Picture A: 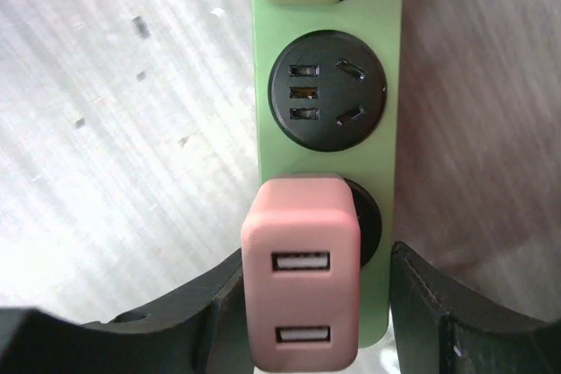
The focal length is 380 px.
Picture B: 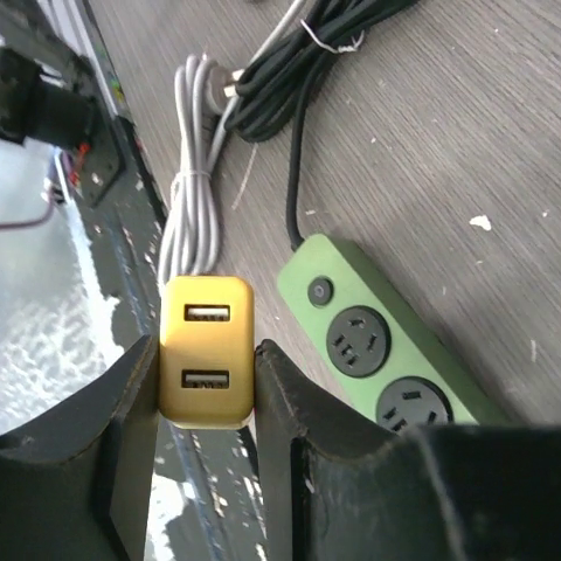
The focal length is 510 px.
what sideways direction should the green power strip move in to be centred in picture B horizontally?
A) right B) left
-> B)
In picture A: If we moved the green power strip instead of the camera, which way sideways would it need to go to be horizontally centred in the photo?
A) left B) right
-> A)
